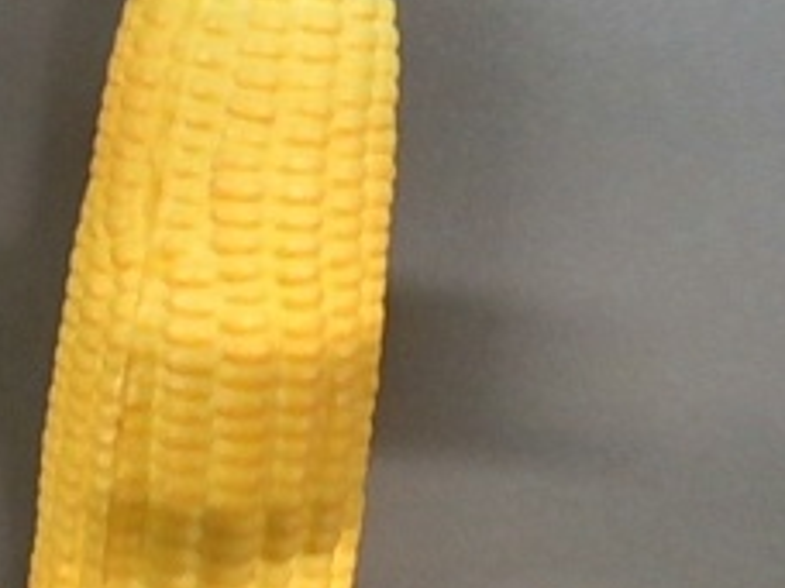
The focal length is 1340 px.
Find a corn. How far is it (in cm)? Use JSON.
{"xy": [204, 441], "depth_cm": 18.0}
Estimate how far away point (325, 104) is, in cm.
17.5
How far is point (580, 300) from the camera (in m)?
0.219
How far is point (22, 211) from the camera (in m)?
0.219
